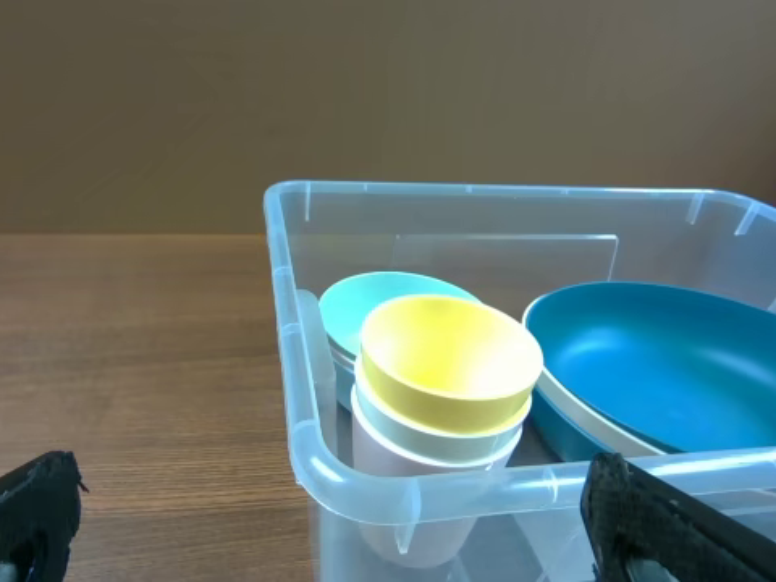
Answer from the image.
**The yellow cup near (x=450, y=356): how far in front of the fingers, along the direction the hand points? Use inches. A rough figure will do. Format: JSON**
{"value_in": 5}

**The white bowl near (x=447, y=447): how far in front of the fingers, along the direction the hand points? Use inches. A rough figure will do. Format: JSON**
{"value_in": 3}

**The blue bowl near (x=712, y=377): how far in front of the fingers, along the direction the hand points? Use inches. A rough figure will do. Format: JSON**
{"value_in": 9}

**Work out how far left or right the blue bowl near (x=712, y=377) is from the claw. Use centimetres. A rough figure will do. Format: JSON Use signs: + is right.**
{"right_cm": 26}

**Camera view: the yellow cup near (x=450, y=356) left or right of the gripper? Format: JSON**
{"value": "right"}

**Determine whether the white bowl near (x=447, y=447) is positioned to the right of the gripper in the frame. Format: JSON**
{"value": true}

